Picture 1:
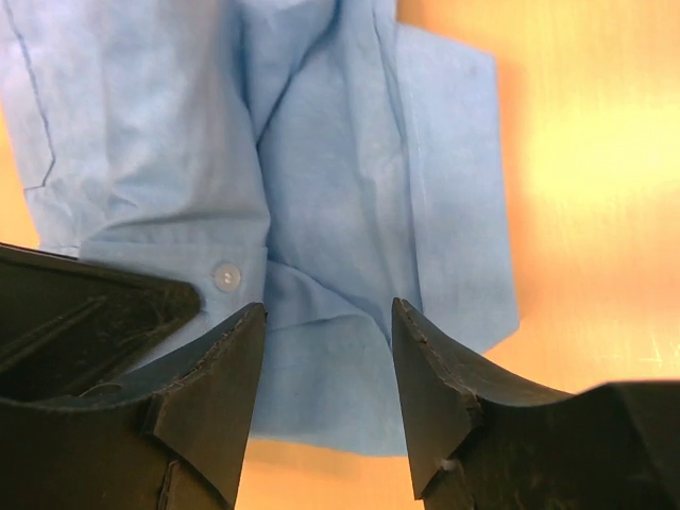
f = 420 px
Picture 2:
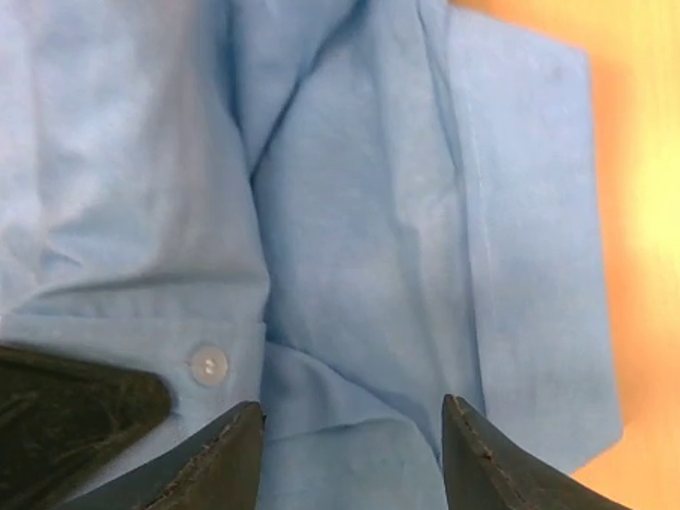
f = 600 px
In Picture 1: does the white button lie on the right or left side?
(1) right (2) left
2
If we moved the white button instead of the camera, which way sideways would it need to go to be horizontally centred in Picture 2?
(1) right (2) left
1
